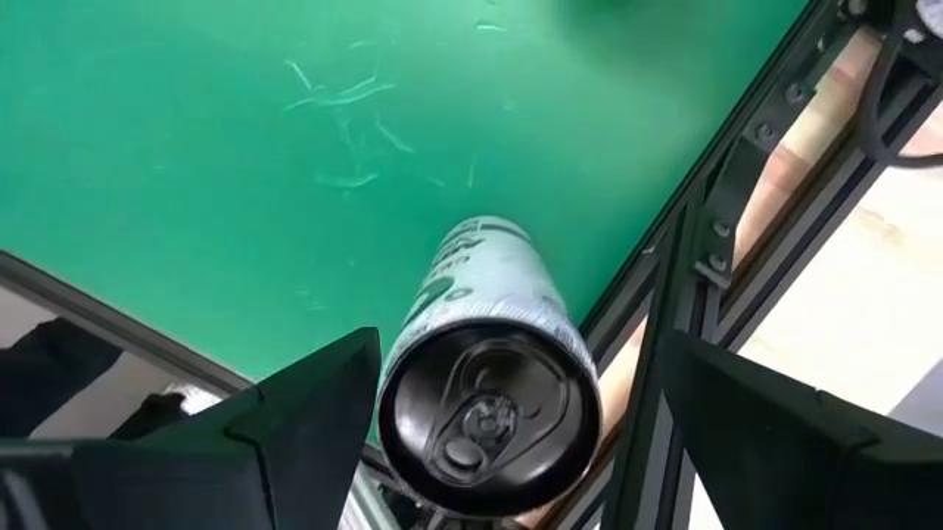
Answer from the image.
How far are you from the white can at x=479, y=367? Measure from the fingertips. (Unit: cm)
Around 1.4 centimeters

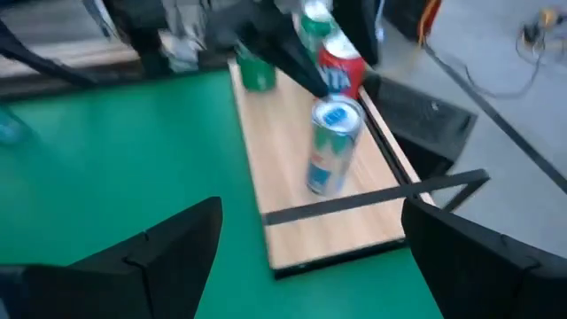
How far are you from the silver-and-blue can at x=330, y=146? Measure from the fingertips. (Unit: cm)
Around 20.1 centimeters

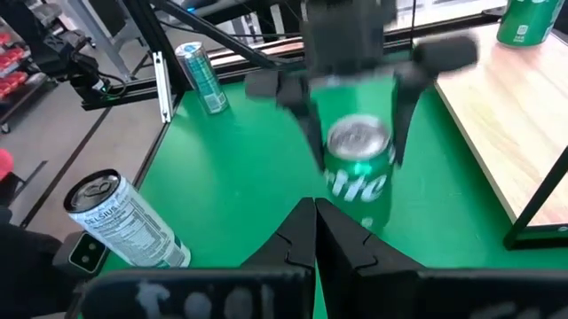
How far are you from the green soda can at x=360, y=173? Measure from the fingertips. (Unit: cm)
Around 14.3 centimeters

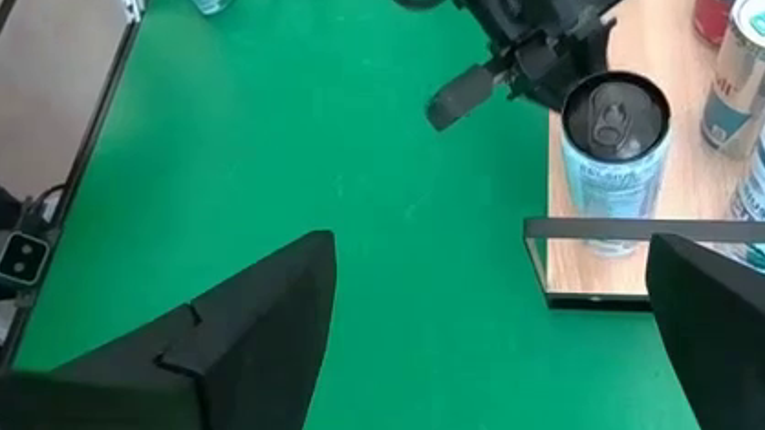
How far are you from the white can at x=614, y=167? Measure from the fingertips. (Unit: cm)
Around 20.2 centimeters

